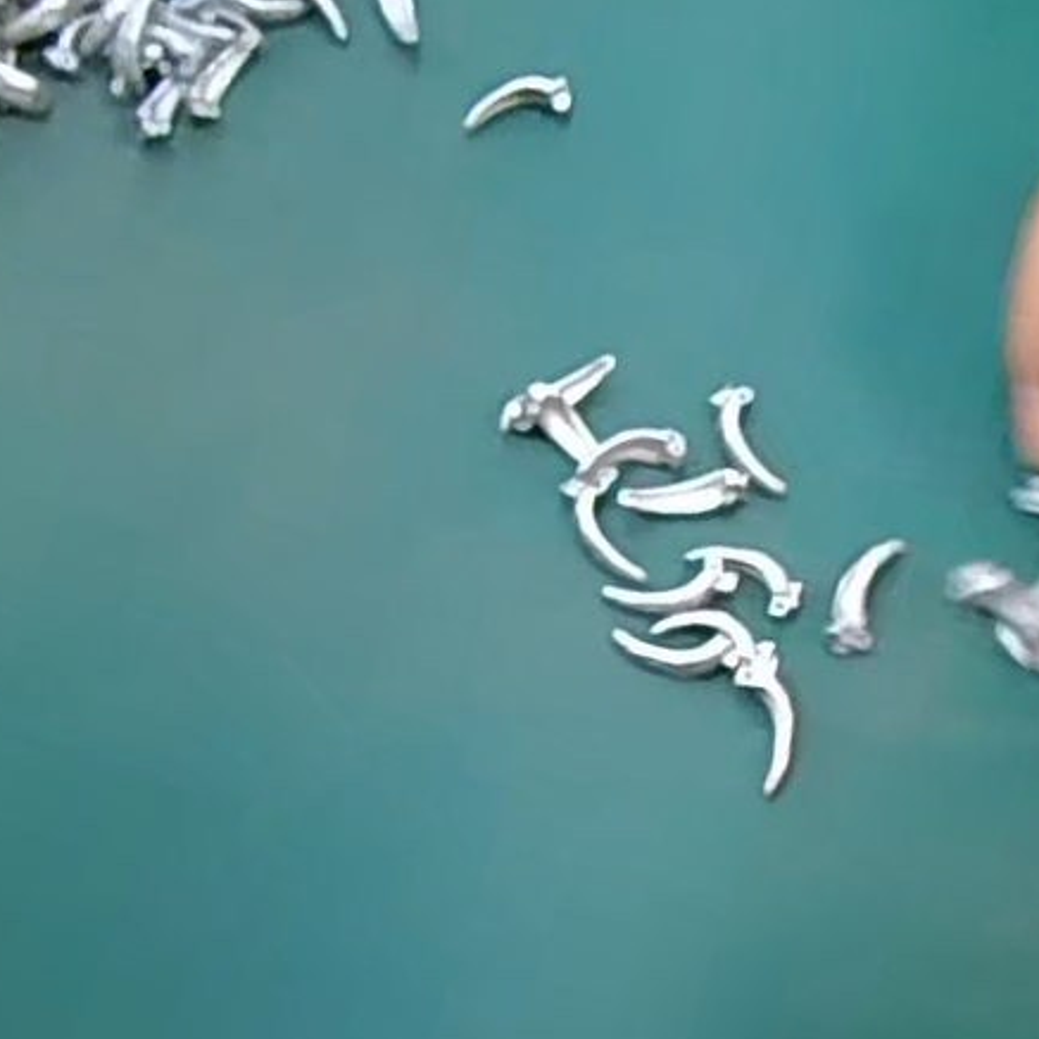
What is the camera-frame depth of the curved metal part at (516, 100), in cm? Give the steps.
Edge pixels: (465, 115), (573, 95)
Real size across the line of sight ≈ 2.0 cm
Size in the image = √((573 − 465)² + (115 − 95)²) = 110 px
Focal length ≈ 1540 px
Depth = focal length × real size ÷ size in the image = 1540 × 2.0 ÷ 110 = 28.0 cm
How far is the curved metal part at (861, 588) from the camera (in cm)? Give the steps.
Edge pixels: (883, 540), (842, 656)
Real size across the line of sight ≈ 2.0 cm
Size in the image = √((883 − 842)² + (656 − 540)²) = 123 px
Depth = focal length × real size ÷ size in the image = 1540 × 2.0 ÷ 123 = 25.0 cm
